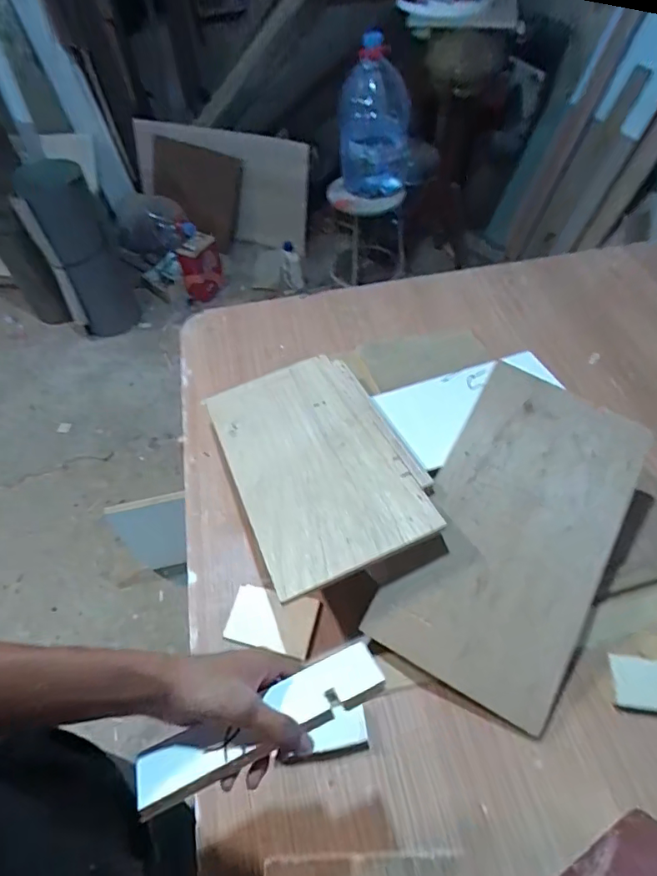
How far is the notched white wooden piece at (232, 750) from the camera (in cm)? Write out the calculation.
Opposite edges: (135, 791), (376, 663)
Physical size ≈ 22.4 cm
Apparent size = √((376 - 135)² + (791 - 663)²) = 273 px
Focal length ≈ 500 px
Distance = focal length × physical size / apparent size = 500 × 22.4 / 273 = 41.0 cm
